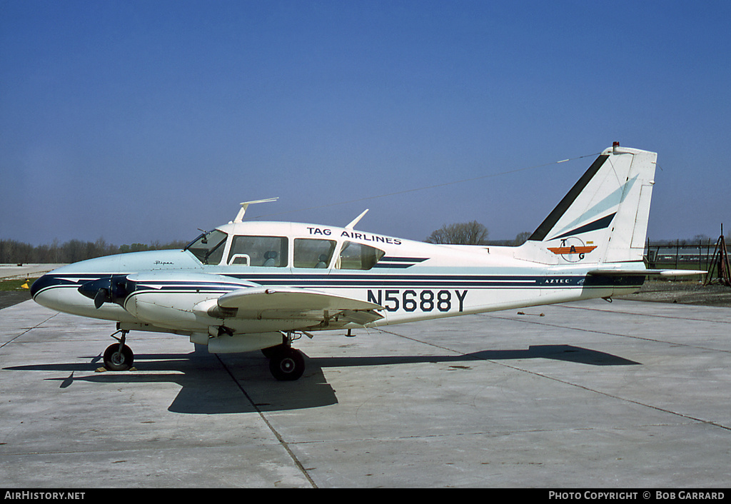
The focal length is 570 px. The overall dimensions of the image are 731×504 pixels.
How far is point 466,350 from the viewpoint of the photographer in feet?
38.1

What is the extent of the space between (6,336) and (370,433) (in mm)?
11335

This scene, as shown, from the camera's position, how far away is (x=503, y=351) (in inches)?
454

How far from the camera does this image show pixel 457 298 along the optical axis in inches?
384

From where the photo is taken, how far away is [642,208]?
1059 centimetres

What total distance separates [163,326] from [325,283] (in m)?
2.58

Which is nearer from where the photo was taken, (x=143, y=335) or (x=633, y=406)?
(x=633, y=406)

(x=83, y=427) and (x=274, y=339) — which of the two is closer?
(x=83, y=427)

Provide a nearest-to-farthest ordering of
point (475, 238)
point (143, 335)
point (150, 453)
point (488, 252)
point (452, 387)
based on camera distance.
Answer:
point (150, 453) < point (452, 387) < point (488, 252) < point (143, 335) < point (475, 238)

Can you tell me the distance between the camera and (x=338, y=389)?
833cm

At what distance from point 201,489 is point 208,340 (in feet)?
13.7

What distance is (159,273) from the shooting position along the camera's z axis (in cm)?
840

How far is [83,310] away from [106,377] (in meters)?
1.17

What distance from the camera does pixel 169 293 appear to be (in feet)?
26.9

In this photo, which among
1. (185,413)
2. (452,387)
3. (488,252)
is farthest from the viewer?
(488,252)

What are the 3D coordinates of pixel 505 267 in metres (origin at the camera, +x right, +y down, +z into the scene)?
(2.45, 0.27, 10.02)

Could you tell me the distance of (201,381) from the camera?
8.77 meters

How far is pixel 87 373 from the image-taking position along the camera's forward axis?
924cm

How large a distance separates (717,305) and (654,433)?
1775 centimetres

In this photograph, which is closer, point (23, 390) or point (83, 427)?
point (83, 427)

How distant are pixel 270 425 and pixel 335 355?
4.73 metres

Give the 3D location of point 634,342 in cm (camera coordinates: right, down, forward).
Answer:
(586, 196, 1248)

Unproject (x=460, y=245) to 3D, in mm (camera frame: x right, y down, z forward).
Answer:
(1752, -126, 10641)
